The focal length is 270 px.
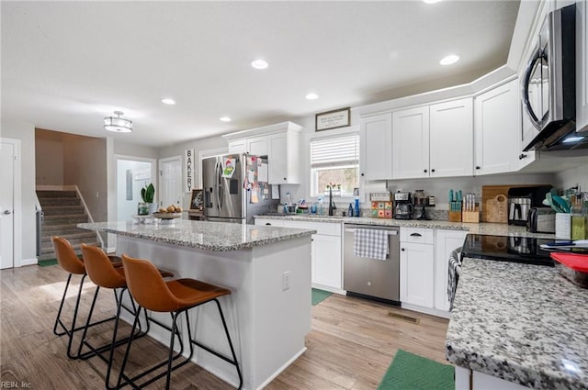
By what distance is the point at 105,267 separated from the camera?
1.83 metres

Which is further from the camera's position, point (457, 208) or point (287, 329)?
point (457, 208)

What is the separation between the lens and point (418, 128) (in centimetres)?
309

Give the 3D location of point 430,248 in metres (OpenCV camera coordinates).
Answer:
(1.36, 0.53, 2.73)

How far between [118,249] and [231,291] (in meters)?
1.81

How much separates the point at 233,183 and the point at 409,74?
2.78 m

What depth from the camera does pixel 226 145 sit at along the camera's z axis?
5680mm

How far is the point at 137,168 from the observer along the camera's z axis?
7.52 metres

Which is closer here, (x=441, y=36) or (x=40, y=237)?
(x=441, y=36)

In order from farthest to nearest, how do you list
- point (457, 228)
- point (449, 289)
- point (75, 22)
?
1. point (457, 228)
2. point (75, 22)
3. point (449, 289)

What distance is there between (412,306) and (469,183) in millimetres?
1506

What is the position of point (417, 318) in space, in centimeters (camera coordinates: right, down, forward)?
(122, 122, 269)

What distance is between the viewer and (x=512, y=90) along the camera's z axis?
7.83 ft

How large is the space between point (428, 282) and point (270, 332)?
70.6 inches

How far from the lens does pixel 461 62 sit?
2.76 metres

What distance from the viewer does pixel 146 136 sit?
226 inches

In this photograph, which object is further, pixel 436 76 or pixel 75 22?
pixel 436 76

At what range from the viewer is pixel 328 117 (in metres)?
4.12

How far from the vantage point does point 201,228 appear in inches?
90.9

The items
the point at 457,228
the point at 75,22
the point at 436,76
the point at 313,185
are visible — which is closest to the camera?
the point at 75,22

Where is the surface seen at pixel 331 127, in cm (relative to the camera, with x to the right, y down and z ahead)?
(56, -102, 409)

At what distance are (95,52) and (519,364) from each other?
3.37 m

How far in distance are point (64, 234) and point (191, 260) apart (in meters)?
5.78
